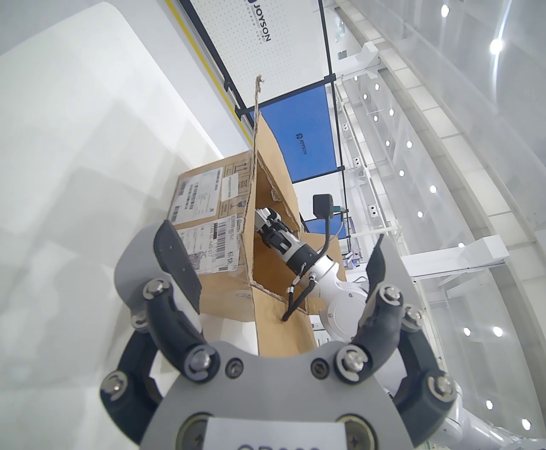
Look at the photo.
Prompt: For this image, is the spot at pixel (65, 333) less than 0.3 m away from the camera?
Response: Yep

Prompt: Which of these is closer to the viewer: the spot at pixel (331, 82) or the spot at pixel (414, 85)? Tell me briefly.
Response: I'd say the spot at pixel (331, 82).

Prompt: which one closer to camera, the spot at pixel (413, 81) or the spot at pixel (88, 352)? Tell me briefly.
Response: The spot at pixel (88, 352).

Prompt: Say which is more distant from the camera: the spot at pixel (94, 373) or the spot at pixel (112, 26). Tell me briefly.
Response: The spot at pixel (112, 26), it's more distant.

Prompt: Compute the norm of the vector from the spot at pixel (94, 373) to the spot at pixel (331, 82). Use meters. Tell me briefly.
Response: Estimated: 2.713 m.

